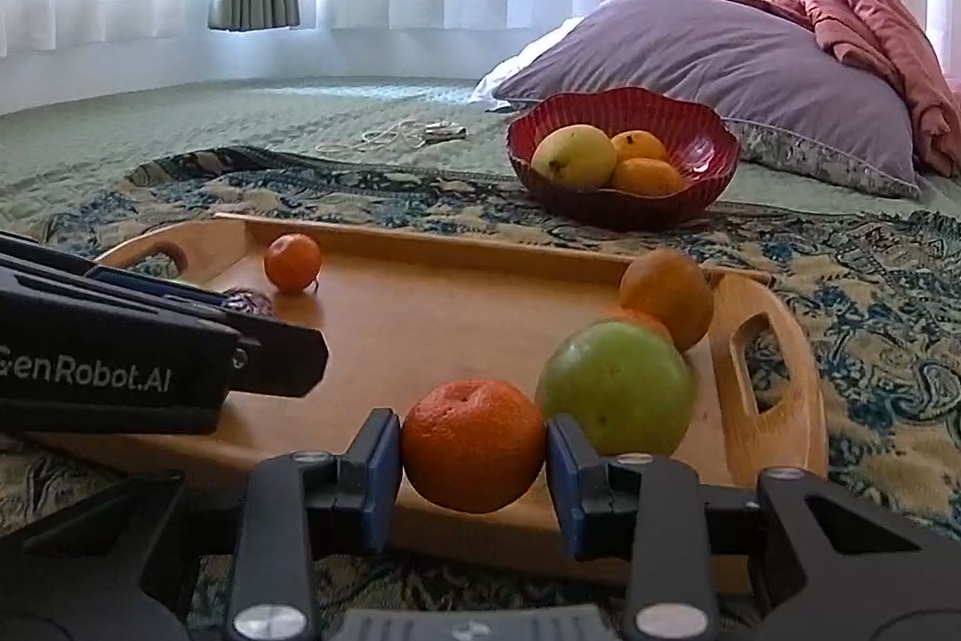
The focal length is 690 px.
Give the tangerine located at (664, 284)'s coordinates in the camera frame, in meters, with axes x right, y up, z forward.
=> [0.090, -0.012, 0.318]
